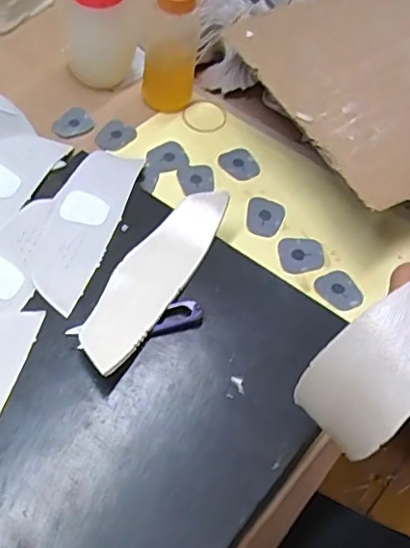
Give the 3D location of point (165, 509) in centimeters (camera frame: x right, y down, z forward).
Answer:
(-2.5, 15.3, 35.7)

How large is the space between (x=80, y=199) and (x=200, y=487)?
0.257 meters

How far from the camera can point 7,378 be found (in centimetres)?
39.0

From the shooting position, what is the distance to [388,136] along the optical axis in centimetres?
51.4

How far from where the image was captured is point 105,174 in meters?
0.512

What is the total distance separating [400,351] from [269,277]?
0.645ft

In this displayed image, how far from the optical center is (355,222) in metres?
0.544

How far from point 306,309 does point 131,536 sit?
0.713ft

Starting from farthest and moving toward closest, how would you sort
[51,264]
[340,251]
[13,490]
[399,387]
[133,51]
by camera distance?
[133,51], [340,251], [51,264], [13,490], [399,387]

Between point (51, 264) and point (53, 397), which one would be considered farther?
point (51, 264)

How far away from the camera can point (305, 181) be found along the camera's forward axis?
1.841 feet

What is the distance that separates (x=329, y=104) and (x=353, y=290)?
0.537 ft

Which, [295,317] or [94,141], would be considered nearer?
[295,317]

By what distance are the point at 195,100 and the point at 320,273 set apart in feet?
0.790

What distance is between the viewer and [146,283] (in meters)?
0.440

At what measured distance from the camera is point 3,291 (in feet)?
1.399

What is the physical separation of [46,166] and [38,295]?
0.140m

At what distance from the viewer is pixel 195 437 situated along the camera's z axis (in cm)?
38.5

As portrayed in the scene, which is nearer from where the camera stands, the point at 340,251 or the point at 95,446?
the point at 95,446

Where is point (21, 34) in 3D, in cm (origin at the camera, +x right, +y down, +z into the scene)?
(-19.7, -25.4, 62.6)

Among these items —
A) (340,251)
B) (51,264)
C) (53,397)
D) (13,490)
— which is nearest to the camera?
(13,490)

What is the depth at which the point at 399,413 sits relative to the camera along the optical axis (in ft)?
0.908

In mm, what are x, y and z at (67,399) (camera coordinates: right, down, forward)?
(-96, 88, 389)
